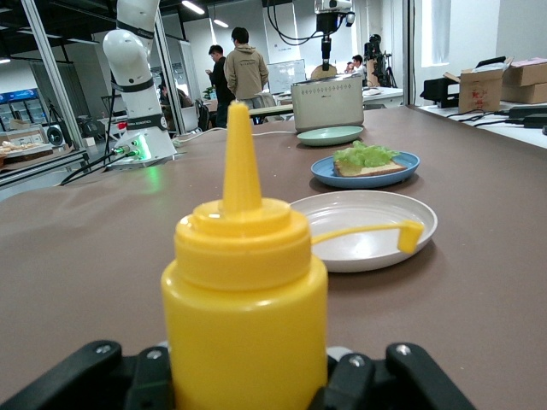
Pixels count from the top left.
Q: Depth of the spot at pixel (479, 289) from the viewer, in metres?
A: Roughly 0.284 m.
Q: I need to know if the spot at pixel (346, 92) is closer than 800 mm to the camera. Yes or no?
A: No
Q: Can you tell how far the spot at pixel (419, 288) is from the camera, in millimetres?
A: Estimated at 297 mm.
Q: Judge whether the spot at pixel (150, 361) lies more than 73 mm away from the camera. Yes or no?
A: Yes
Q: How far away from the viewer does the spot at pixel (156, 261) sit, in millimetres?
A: Depth: 417 mm.
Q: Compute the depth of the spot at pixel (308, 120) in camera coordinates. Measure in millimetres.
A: Its depth is about 1208 mm.
